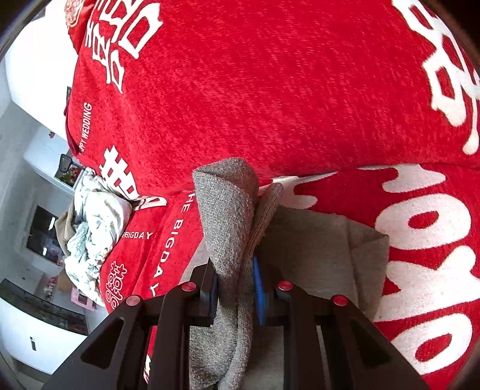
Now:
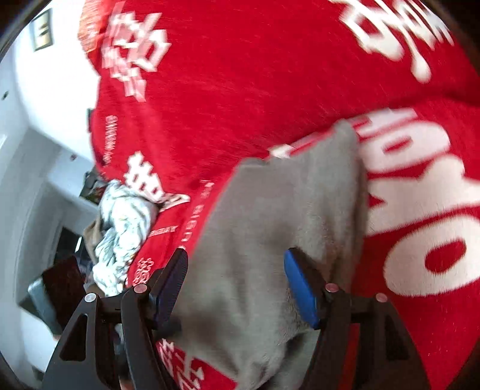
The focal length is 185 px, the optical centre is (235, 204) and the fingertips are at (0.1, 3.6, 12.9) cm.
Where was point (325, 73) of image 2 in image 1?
[378, 118]
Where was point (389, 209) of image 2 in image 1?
[401, 297]
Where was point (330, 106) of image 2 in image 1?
[367, 154]
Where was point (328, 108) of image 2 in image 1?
[363, 156]
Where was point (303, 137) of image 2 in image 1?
[319, 174]
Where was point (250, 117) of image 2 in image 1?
[261, 145]
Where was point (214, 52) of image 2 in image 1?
[222, 47]
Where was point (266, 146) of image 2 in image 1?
[271, 176]
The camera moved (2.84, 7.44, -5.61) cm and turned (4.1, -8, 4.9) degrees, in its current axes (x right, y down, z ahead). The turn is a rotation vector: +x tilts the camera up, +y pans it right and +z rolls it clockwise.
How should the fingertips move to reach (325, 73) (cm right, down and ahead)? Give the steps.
Same point in image 1: (378, 118)
Lens distortion: too large to triangulate
Depth ≈ 15.7 cm
Right of the camera ≈ 10.7 cm
Down from the camera ≈ -15.5 cm
Offset = (right, down, depth) - fingertips = (10.7, -15.5, 15.7) - (0.1, 3.6, 12.9) = (10.6, -19.1, 2.8) cm
Between the fingers? no
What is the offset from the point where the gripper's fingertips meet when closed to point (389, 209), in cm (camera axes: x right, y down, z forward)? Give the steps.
Same point in image 1: (401, 297)
Lens distortion: too large to triangulate
Depth ≈ 12.6 cm
Right of the camera ≈ 14.2 cm
Down from the camera ≈ 0.5 cm
Offset = (right, down, depth) - fingertips = (14.2, 0.5, 12.6) - (0.1, 3.6, 12.9) = (14.1, -3.1, -0.3) cm
Between the fingers? no
